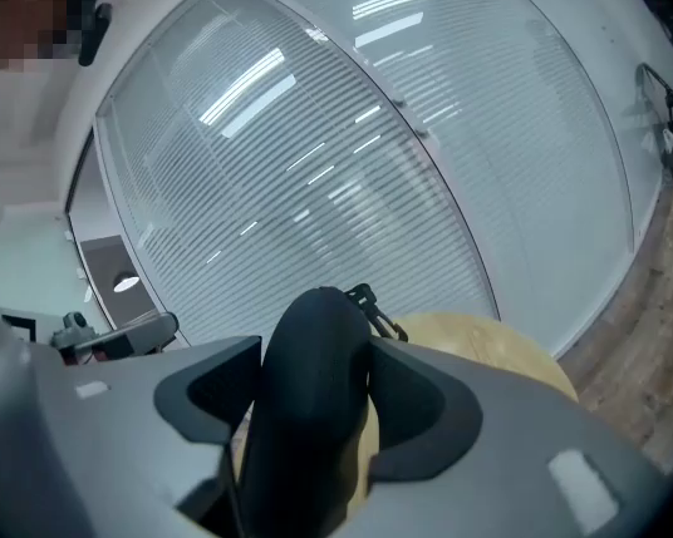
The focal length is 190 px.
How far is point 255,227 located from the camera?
1.709 feet

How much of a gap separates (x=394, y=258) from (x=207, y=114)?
2.497 ft

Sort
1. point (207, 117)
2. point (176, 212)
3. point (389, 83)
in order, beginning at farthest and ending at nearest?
point (176, 212)
point (207, 117)
point (389, 83)

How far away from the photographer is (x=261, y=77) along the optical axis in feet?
1.25

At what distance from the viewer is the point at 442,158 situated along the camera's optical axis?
42.0 centimetres

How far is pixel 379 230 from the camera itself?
0.49 metres

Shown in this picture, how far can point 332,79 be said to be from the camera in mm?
377

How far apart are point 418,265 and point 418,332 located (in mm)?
185

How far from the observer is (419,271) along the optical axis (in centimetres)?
51.2

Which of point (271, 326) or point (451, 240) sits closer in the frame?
point (451, 240)

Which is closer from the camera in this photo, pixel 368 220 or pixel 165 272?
pixel 368 220

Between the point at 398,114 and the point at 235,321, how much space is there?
2.723ft

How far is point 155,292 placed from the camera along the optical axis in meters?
0.63

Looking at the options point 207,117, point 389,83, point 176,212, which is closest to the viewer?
point 389,83

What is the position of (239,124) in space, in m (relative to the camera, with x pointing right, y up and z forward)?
(-0.289, 0.437, 0.432)

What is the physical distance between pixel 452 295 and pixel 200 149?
3.019 ft

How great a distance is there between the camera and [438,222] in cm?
47.2

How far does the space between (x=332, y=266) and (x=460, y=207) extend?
384mm

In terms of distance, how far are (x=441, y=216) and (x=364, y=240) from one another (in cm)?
21.6

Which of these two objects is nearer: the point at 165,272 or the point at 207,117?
the point at 207,117

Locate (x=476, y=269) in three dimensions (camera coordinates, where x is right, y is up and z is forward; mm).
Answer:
(405, -8, 496)

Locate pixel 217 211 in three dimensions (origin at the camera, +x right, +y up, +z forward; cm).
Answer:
(-37.8, 18.0, 51.7)

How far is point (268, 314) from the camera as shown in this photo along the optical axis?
598mm
